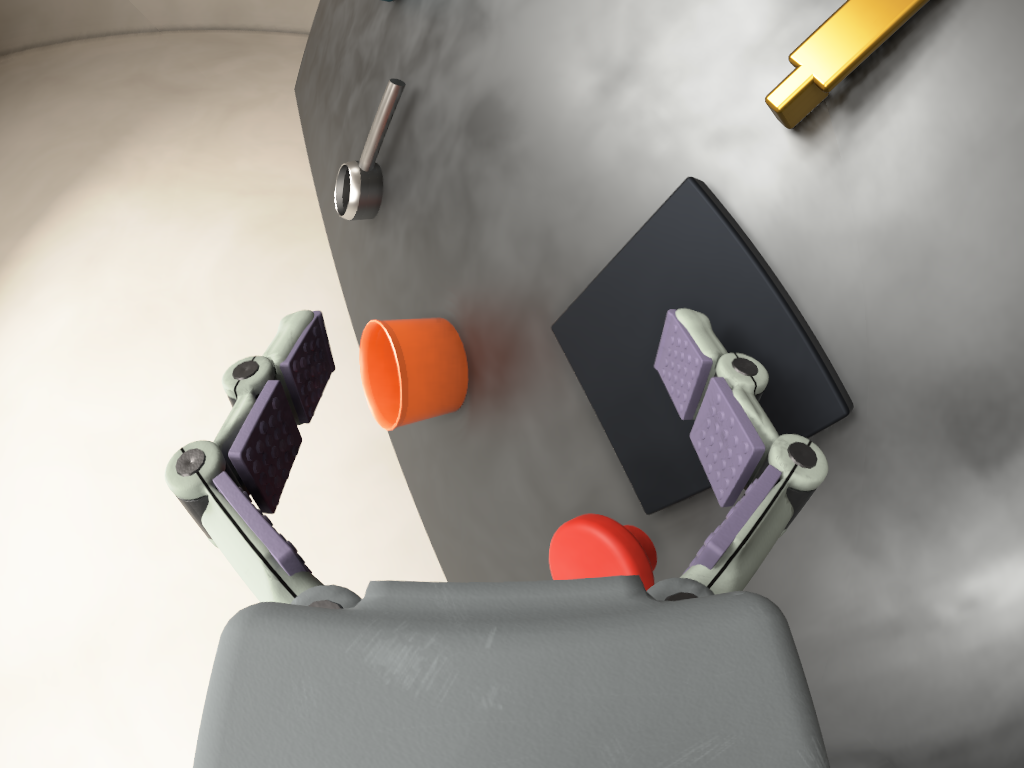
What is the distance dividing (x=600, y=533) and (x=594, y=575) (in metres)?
0.02

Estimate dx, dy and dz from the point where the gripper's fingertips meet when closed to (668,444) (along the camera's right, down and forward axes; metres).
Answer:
(0.067, 0.039, 0.033)

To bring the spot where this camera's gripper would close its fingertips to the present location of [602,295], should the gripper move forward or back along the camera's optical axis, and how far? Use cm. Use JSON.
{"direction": "forward", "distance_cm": 4.8}

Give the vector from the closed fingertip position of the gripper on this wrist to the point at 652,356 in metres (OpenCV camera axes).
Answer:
(0.060, 0.004, 0.033)

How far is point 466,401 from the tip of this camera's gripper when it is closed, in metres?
0.17

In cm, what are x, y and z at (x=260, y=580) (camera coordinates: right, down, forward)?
(-4.5, 3.5, 6.7)

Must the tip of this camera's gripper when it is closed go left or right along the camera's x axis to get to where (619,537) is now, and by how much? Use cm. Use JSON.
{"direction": "right", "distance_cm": 4.2}

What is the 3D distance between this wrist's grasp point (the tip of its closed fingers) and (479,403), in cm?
16.0

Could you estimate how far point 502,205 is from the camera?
9.63 inches

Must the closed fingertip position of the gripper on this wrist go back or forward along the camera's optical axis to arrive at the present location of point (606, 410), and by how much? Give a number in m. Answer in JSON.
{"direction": "forward", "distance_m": 0.057}

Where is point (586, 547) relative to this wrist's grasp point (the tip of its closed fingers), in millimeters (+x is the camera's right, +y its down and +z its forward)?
(32, 74, 16)

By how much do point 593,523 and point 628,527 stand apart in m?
0.03

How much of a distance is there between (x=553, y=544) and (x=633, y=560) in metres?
0.04

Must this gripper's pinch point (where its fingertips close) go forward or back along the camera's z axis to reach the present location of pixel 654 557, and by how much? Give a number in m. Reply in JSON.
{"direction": "forward", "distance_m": 0.025}

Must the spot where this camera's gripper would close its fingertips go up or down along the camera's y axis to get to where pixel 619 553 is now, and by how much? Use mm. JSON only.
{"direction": "down", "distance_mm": 73}

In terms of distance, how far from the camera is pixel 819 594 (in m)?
0.13

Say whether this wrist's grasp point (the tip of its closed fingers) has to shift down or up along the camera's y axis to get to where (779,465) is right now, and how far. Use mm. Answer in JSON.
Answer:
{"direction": "down", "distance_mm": 32}

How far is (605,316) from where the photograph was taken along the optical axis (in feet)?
0.62

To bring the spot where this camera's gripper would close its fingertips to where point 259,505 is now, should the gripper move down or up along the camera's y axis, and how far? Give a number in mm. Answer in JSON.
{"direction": "down", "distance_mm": 44}

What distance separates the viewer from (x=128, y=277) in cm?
76.6
